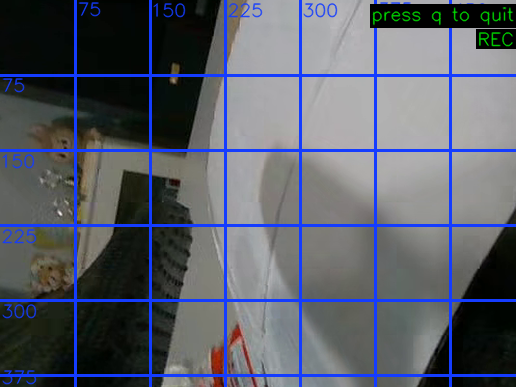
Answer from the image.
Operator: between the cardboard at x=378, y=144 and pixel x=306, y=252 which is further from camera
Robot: Pixel x=306, y=252.
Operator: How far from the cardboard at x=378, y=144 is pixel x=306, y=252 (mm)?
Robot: 31 millimeters.
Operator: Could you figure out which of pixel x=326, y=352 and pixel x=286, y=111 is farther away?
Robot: Pixel x=286, y=111.
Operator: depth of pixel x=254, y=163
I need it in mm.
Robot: 130 millimeters.
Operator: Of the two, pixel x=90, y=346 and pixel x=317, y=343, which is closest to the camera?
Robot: Pixel x=90, y=346.
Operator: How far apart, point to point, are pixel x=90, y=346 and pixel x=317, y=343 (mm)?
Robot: 49 millimeters.
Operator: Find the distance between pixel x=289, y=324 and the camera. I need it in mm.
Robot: 105 millimeters.
